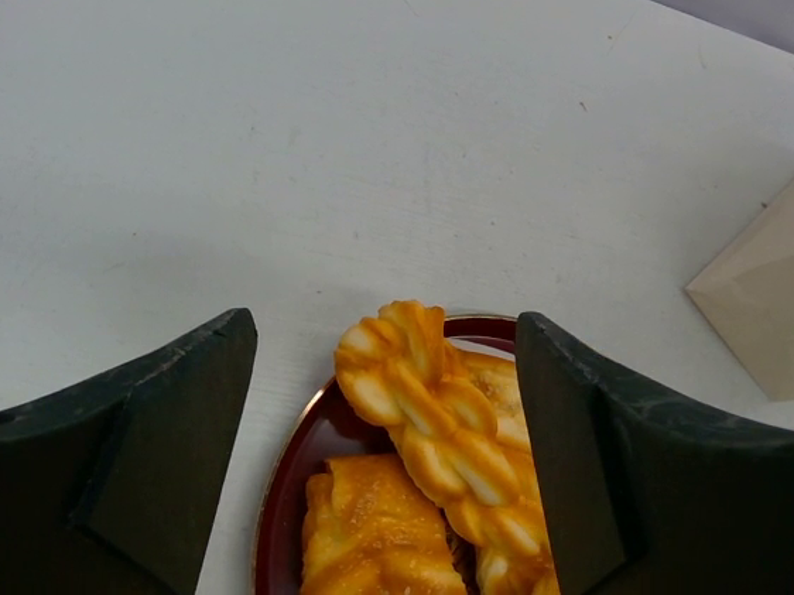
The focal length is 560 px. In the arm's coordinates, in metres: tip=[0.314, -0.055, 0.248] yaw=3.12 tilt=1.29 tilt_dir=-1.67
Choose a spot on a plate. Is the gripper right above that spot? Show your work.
Plate: pixel (329, 431)
Going straight down, the gripper lands at: (296, 415)
Error right in the picture ≈ 0.023 m
Error up in the picture ≈ -0.008 m
Picture right, in the arm's axes = (cos(yaw), sin(yaw)) = (cos(3.12), sin(3.12)) = (-1.000, 0.022)
Picture up, in the arm's axes = (-sin(yaw), cos(yaw)) = (-0.022, -1.000)
Move = error right · picture right + error up · picture up = 0.023 · (-1.000, 0.022) + (-0.008) · (-0.022, -1.000) = (-0.023, 0.009) m
New position = tip + move = (0.314, -0.055) + (-0.023, 0.009) = (0.291, -0.046) m
Distance to move = √((-0.023)² + 0.009²) = 0.025 m
Lined up (within 0.02 m)? 0.025 ≥ 0.02, so no
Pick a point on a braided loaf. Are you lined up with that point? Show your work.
Braided loaf: pixel (448, 407)
Going straight down, the gripper lands at: (296, 415)
Error right in the picture ≈ 0.082 m
Error up in the picture ≈ 0.003 m
Picture right, in the arm's axes = (cos(yaw), sin(yaw)) = (cos(3.12), sin(3.12)) = (-1.000, 0.022)
Picture up, in the arm's axes = (-sin(yaw), cos(yaw)) = (-0.022, -1.000)
Move = error right · picture right + error up · picture up = 0.082 · (-1.000, 0.022) + 0.003 · (-0.022, -1.000) = (-0.082, -0.001) m
New position = tip + move = (0.314, -0.055) + (-0.082, -0.001) = (0.232, -0.056) m
Distance to move = √((-0.082)² + (-0.001)²) = 0.082 m
Lined up (within 0.02 m)? 0.082 ≥ 0.02, so no
